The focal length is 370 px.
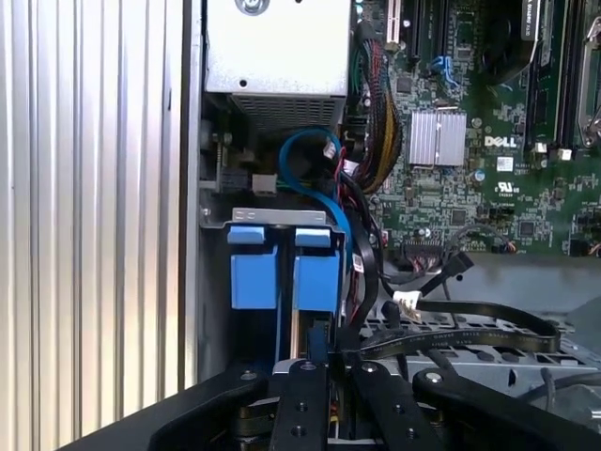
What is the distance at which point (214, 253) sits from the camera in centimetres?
19.1

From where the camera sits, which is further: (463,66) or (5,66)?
(5,66)

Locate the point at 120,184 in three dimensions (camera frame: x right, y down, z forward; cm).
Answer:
(-16.2, -4.0, 33.1)

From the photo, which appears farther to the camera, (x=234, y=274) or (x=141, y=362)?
(x=141, y=362)

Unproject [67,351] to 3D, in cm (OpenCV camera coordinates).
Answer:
(-21.7, 11.4, 34.1)

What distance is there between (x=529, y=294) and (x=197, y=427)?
1.064ft

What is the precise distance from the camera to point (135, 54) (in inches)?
12.75

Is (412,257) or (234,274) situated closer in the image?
(234,274)

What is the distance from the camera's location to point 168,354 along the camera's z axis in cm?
34.1

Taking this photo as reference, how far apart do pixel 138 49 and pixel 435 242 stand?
306mm

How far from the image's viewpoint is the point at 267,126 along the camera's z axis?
0.224 meters

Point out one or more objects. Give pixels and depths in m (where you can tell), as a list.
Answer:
- flat black disk wire (469, 338)
- perforated wall (488, 362): 0.238 m

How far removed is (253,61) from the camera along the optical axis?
0.525 ft

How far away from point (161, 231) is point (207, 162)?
6.60 inches

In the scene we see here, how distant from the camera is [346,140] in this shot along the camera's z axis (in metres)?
0.295

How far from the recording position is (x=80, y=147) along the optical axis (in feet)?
1.079

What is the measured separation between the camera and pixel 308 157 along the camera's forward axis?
25.0 centimetres

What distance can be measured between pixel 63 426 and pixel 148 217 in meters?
0.216
